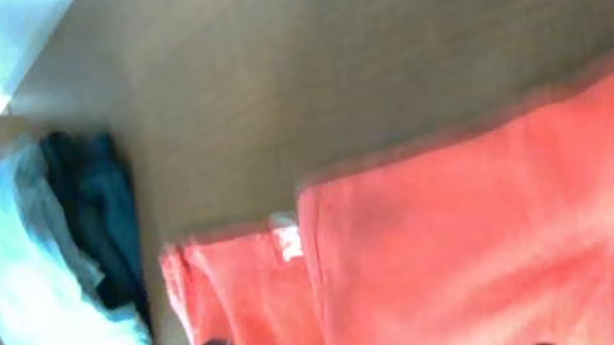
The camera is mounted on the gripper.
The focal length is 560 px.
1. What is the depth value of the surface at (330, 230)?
Approx. 30.7 centimetres
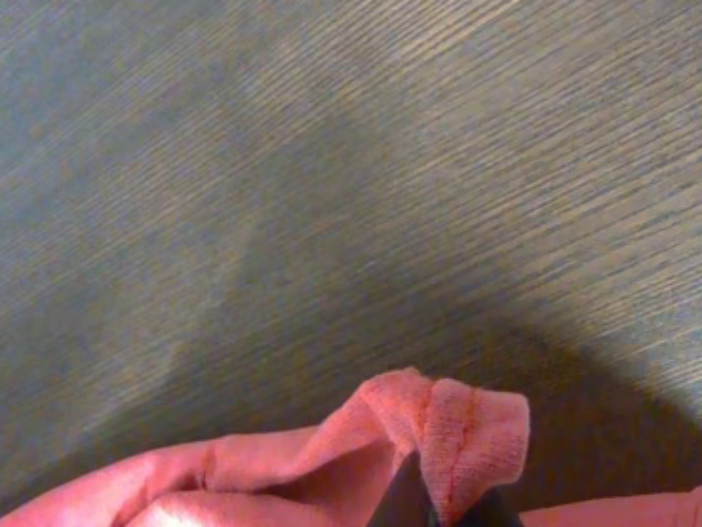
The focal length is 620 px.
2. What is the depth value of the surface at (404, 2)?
Approx. 22.5 centimetres
